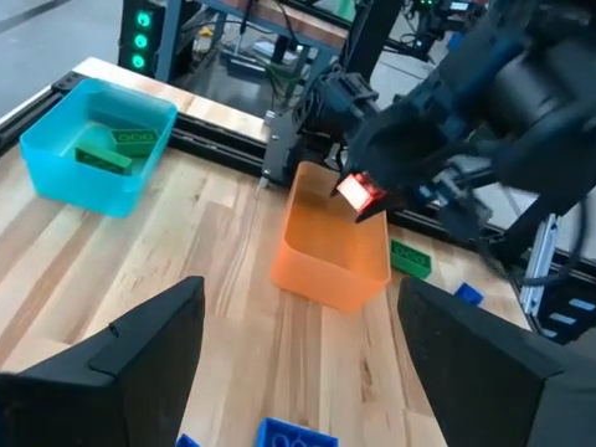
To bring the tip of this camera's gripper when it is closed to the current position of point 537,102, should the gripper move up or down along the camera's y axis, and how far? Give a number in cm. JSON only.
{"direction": "up", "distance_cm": 10.0}

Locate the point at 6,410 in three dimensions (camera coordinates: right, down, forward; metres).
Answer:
(-0.026, 0.017, 0.034)

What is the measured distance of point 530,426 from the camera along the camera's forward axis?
0.07 metres

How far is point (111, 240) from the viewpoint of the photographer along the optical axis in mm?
421

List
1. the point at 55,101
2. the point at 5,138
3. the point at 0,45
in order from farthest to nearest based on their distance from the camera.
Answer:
the point at 0,45, the point at 55,101, the point at 5,138

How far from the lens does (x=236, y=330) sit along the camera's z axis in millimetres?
399

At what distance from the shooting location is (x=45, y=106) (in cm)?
51.9

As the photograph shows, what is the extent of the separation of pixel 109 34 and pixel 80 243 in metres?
3.01

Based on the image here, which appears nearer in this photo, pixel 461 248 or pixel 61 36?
pixel 461 248

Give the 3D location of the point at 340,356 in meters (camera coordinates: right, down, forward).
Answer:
(0.044, 0.139, 0.422)

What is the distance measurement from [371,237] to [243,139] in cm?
26.0

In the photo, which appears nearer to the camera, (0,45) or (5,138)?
(5,138)

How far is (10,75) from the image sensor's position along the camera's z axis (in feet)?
6.69

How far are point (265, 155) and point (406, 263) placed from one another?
0.26 meters

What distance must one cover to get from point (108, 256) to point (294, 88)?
238.8cm

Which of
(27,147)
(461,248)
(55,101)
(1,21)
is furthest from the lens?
(1,21)

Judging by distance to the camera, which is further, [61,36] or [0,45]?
[61,36]

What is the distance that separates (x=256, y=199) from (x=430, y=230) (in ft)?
0.94

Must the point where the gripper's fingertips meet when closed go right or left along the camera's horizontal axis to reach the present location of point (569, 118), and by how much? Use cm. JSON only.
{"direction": "right", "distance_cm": 16.6}

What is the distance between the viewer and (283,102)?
2595 mm

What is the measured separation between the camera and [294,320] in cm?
43.5

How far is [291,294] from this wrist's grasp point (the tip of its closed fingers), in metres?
0.36

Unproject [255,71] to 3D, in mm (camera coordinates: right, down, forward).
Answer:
(-276, -971, 2561)

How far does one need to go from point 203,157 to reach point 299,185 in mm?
152

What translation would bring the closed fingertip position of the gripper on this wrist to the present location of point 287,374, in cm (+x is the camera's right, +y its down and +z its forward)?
(-1.4, 12.4, 27.4)

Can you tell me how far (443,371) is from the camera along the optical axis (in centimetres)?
8.8

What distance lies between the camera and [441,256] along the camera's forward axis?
0.63m
